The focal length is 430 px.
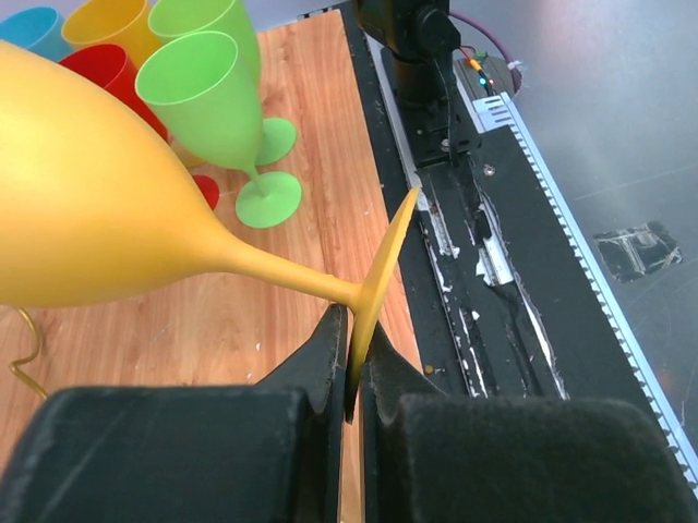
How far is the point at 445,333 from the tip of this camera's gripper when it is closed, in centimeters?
22.2

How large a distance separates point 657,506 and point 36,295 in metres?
0.134

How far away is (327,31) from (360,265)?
37.8cm

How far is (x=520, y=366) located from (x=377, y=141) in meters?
0.281

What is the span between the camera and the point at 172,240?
12.1 cm

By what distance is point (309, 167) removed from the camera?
1.540ft

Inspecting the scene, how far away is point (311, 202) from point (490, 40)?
0.980 feet

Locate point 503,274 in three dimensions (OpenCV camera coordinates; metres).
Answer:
(0.126, 0.007, 0.364)

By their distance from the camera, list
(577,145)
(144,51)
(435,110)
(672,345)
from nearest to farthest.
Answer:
(672,345) < (144,51) < (577,145) < (435,110)

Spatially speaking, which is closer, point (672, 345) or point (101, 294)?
point (101, 294)

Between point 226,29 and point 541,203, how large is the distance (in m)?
0.312

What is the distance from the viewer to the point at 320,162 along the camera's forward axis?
1.538 ft

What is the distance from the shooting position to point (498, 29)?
51.7 cm

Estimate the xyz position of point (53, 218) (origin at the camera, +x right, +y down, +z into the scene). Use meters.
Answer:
(-0.073, -0.011, 0.102)

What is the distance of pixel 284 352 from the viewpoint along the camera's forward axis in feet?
1.215

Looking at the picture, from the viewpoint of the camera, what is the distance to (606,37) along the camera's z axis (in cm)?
47.4

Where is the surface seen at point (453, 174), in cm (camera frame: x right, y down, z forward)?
(9.7, -9.1, 42.6)

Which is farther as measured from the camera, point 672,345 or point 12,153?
point 672,345

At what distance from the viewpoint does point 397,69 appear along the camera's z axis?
1.437ft

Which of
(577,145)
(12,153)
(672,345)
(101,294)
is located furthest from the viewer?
(577,145)

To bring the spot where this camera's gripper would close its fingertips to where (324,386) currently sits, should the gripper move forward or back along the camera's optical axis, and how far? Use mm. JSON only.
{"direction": "back", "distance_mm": 70}

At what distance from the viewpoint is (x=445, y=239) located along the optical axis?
15.49 inches

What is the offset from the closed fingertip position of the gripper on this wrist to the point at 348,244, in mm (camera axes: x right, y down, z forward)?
(-6, -38, 261)

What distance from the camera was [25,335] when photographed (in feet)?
1.433

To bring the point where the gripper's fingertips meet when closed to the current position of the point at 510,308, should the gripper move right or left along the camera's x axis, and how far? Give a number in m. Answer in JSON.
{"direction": "right", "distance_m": 0.128}

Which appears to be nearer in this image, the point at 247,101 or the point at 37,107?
the point at 37,107

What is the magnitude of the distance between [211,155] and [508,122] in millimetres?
299
